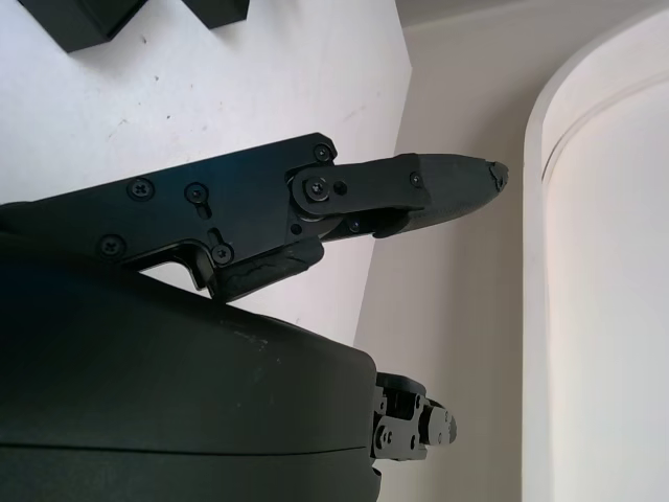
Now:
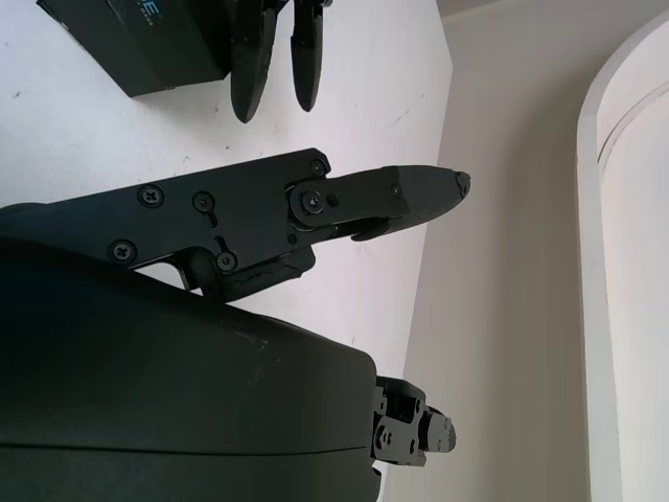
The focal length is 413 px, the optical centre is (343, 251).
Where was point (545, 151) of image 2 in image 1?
[495, 156]
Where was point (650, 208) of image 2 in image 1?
[589, 214]
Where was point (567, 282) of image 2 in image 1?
[511, 280]
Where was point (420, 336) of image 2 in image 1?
[371, 329]
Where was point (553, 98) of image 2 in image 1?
[505, 107]
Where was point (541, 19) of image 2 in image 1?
[497, 33]
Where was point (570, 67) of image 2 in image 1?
[521, 79]
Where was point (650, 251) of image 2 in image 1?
[587, 253]
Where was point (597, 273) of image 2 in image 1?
[536, 270]
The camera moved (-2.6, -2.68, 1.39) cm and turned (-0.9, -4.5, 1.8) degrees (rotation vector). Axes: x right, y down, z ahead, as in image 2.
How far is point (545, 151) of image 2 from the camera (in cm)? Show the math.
Same point in image 1: (495, 156)
Lens distortion: small
With the camera's turn undone = (495, 156) rotated by (0.9, 4.5, -1.8) degrees = (530, 140)
Disparity in x = 530 - 545 = -15 px
Pixels from centre = 530 - 343 = 187 px
Depth = (focal length × move right - pixels from centre × move ahead) / disparity = (413 × (-2.6) - 187 × 1.39) / (-15) = (-1073.8 - 259.93) / (-15) = -1333.73 / (-15) = 88.9 cm
